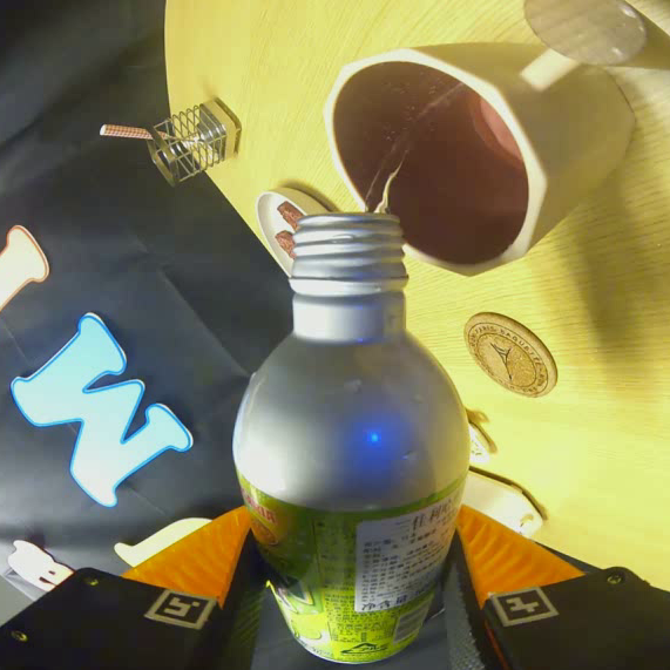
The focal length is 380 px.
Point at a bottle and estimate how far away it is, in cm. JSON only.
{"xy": [351, 441], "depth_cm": 7.8}
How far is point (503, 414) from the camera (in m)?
0.465
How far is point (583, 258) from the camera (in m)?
0.232
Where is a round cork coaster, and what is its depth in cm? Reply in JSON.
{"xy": [513, 357], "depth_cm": 37.0}
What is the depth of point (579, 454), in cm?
39.6
